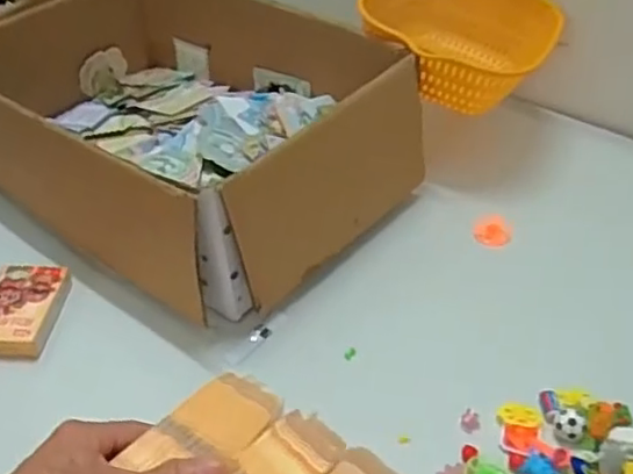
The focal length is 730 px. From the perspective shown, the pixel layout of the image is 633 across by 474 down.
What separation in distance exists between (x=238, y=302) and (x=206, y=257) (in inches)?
2.20

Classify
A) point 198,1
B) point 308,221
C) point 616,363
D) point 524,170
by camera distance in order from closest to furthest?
point 308,221, point 616,363, point 524,170, point 198,1

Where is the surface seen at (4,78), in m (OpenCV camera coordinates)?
(-0.370, -0.188, 0.854)

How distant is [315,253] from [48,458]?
1.055 feet

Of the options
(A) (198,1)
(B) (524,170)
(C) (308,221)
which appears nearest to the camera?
(C) (308,221)

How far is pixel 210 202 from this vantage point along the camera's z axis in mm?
560

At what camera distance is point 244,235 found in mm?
592

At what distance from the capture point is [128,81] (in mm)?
988

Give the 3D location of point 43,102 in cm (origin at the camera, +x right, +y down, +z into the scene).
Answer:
(-34.3, -16.8, 90.8)

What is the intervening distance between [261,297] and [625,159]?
44.9cm

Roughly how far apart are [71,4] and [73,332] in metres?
0.387

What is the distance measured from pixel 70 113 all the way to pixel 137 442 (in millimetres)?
586

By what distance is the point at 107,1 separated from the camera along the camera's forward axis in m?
0.893

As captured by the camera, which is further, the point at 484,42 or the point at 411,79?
the point at 484,42

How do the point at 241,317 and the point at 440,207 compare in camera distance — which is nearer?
the point at 241,317

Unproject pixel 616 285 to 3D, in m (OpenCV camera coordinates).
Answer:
(0.296, 0.047, 0.736)

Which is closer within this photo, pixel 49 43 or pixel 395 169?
pixel 395 169

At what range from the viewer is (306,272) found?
670 millimetres

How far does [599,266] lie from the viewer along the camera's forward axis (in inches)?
29.33

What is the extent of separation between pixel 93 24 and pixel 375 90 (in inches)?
16.74

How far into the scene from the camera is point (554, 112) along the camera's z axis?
890 millimetres

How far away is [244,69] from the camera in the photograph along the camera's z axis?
35.85 inches

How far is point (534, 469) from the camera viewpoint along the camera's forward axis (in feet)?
1.730
